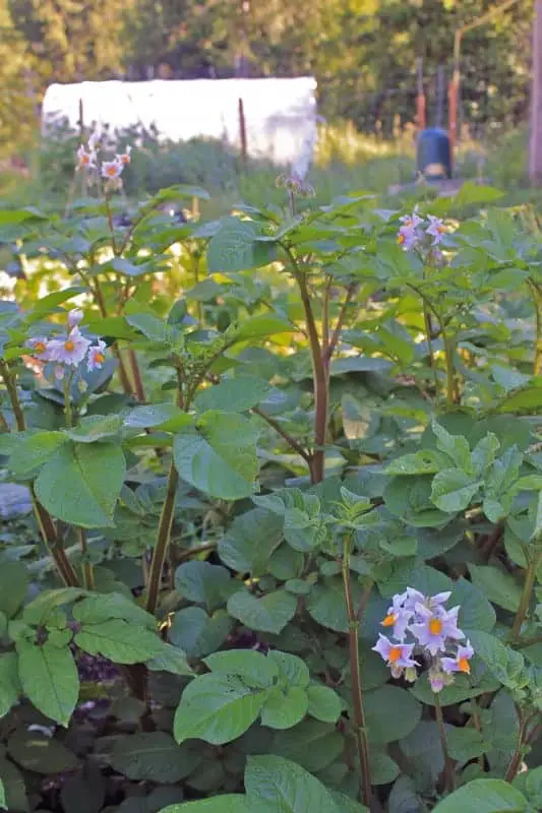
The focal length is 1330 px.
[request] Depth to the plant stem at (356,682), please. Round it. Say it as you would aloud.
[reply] One hundred nineteen centimetres.
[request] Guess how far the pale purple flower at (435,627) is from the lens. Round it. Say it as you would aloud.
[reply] One hundred eight centimetres.
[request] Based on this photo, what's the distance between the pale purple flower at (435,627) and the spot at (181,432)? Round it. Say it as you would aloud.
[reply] Twenty-six centimetres.
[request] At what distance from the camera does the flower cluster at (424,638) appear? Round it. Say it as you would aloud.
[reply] One hundred eight centimetres.
